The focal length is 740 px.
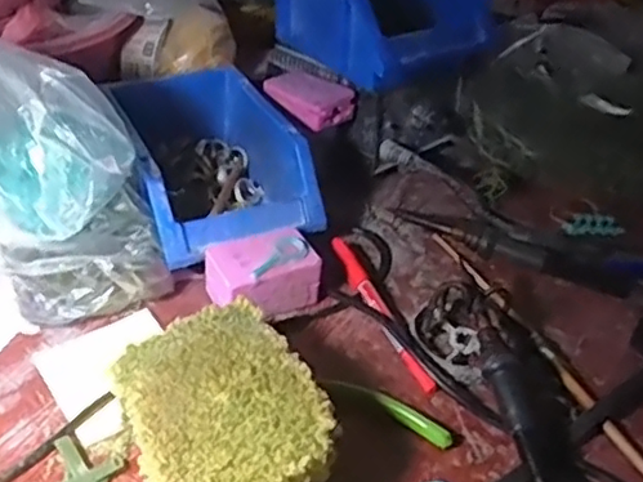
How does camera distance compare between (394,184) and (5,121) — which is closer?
(5,121)

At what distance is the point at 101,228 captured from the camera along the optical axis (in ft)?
1.61

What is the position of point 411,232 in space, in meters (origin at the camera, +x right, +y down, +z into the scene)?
(0.071, -0.007, 0.591)

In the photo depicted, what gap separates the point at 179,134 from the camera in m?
0.62

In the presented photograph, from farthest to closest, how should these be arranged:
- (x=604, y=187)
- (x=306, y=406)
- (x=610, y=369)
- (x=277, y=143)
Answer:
(x=604, y=187) → (x=277, y=143) → (x=610, y=369) → (x=306, y=406)

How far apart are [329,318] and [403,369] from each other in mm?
63

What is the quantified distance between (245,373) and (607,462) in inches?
8.47

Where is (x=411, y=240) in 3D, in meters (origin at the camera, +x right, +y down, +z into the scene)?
(0.071, -0.001, 0.586)

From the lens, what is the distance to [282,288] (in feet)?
1.61

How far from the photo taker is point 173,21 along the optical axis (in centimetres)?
64.4

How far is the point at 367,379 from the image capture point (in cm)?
47.4

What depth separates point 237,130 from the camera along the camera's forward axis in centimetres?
62.0

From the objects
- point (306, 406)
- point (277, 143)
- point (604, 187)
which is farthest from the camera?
point (604, 187)

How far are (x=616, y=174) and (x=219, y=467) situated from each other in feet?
1.43

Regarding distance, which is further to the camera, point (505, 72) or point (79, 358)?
point (505, 72)

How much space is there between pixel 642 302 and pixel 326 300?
0.740ft

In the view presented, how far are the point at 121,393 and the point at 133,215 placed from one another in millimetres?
146

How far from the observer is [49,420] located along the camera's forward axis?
1.372ft

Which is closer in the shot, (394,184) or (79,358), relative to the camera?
(79,358)

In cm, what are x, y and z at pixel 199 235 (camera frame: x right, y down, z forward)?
(-8.3, -0.4, 50.1)

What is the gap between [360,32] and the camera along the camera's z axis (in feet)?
1.83

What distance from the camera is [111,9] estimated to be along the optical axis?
62.1cm

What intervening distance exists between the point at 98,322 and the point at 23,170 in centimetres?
11.0
